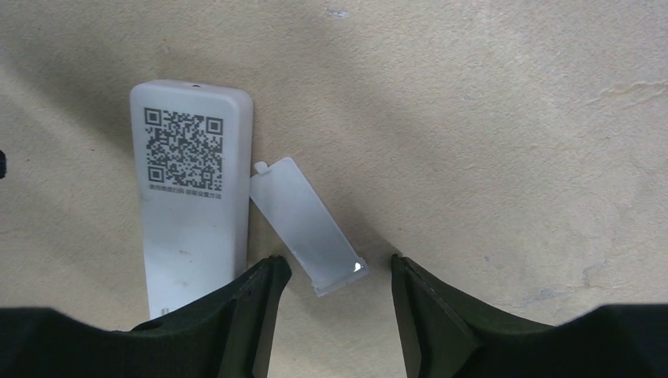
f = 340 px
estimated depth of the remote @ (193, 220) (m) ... 0.122
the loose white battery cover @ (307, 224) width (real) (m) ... 0.024
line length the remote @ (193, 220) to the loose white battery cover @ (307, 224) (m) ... 0.046
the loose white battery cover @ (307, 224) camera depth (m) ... 0.146
